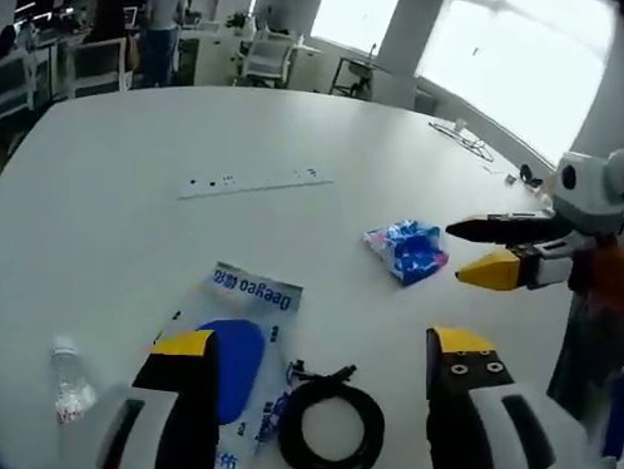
Q1. Determine whether the spot at pixel x=152, y=215 is located at a distance greater than 10 centimetres from the camera. True or false?
A1. True

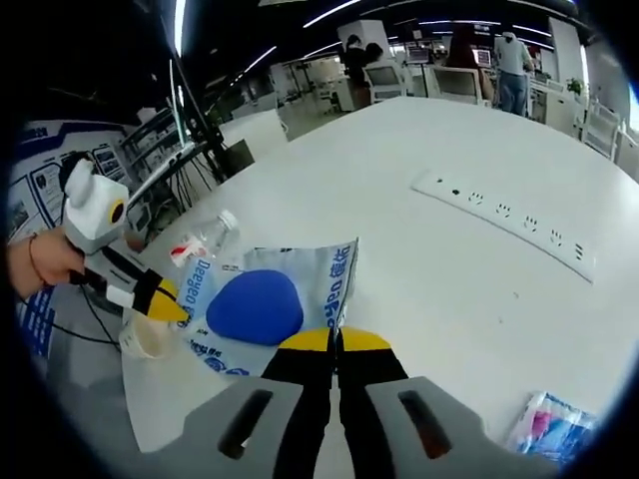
Q2. Determine whether the long white power strip at x=504, y=215 is located at a distance greater than 30 centimetres from the camera. True or false?
A2. False

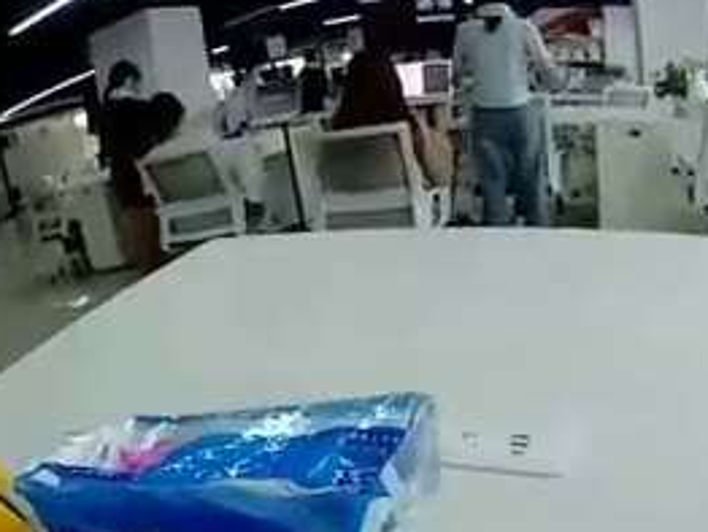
Q3. Determine whether the spot at pixel x=476, y=90 is located at a distance greater than 470 centimetres from the camera. True or false?
A3. False

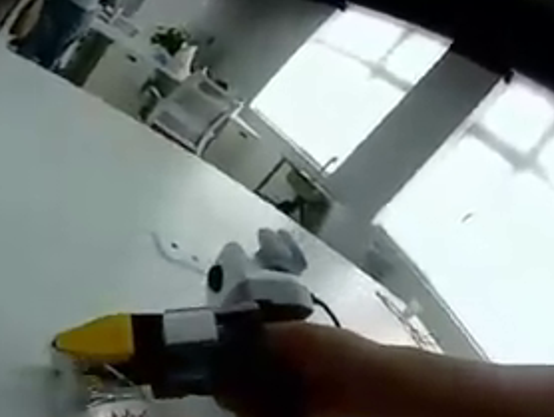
Q4. Determine whether the spot at pixel x=499, y=266 is located at a distance greater than 500 centimetres from the camera. True or false?
A4. False

